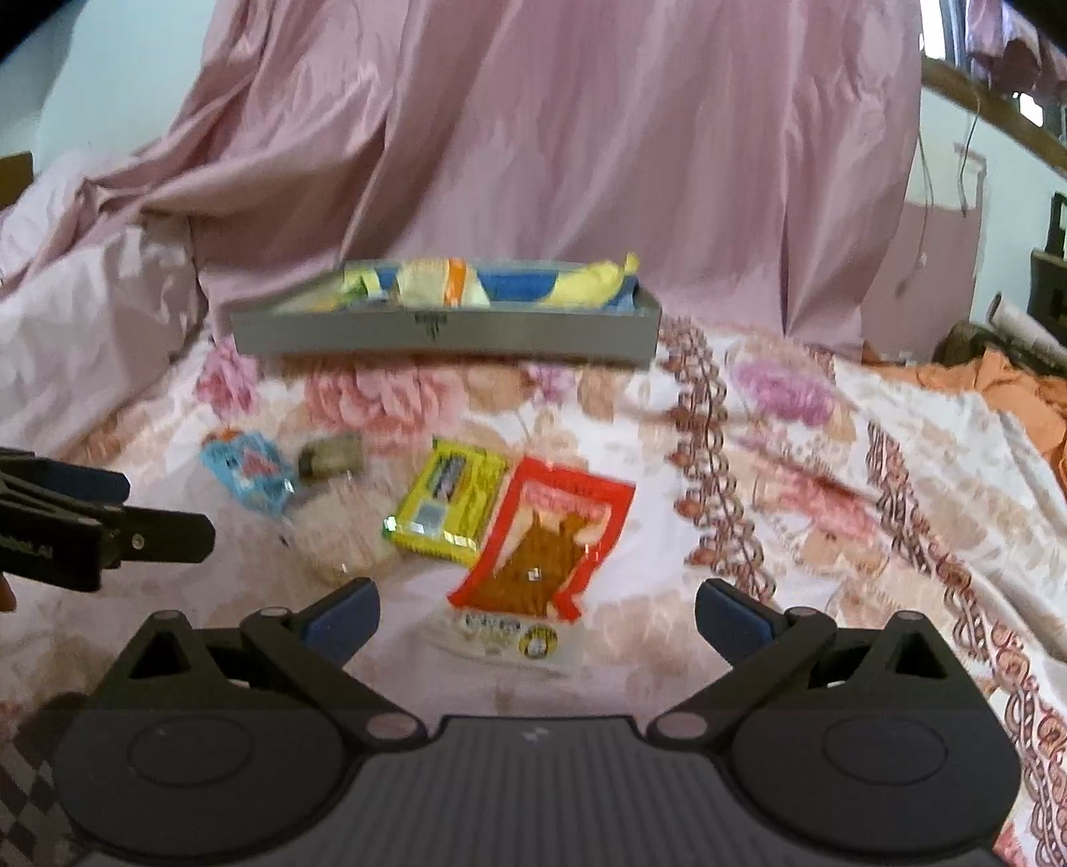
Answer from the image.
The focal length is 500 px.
Input: From the red packet located at [544, 547] to the yellow-green packet located at [451, 501]: what is the 3D move in camera-relative left/right, up/down and forward/back? Report lengths in meters.
Output: 0.057 to the left, 0.026 up, 0.012 forward
Input: For the grey tray located at [441, 334] to reach the red packet located at [544, 547], which vertical direction in the image does it need to move?
Output: down
Input: Should the light blue packet located at [251, 471] go left or right if it is to be horizontally centred in this photo?
Output: right
Input: Which way must the light blue packet located at [251, 471] move to reach the grey tray located at [441, 334], left or right?
Output: right
